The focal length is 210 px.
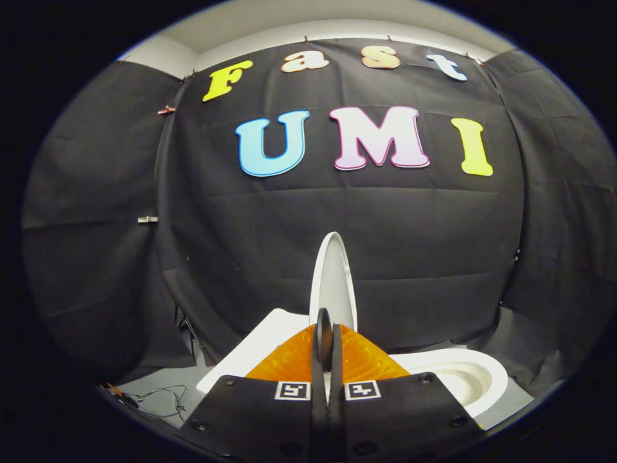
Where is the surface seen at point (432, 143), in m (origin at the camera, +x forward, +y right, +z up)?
(0.634, 0.459, 0.396)

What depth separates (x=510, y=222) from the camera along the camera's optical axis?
58.0 cm

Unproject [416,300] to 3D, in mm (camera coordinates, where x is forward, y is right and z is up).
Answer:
(685, 404, -301)

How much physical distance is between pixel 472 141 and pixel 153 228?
1.525 m

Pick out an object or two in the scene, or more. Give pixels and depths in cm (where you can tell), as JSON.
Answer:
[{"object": "black cloth wall", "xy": [427, 257], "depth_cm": 66.7}, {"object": "toilet lid", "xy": [333, 282]}, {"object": "pale grey floor", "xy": [175, 377]}, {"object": "toilet bowl", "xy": [472, 380]}, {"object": "toilet tank", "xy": [259, 344], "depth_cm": 32.2}]

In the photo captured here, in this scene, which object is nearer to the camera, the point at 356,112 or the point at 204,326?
the point at 356,112

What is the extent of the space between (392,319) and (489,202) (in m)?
0.671

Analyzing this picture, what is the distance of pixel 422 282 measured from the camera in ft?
2.216

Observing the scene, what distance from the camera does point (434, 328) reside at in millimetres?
678

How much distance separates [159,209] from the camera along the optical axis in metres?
0.873

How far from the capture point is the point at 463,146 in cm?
60.4

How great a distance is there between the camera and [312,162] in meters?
0.734

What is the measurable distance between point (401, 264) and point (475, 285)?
0.366m

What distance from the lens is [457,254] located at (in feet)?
2.106

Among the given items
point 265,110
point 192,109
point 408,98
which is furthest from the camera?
point 192,109

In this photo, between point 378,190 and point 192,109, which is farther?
point 192,109

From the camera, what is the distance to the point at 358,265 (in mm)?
720

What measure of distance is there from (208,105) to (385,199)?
1054 millimetres
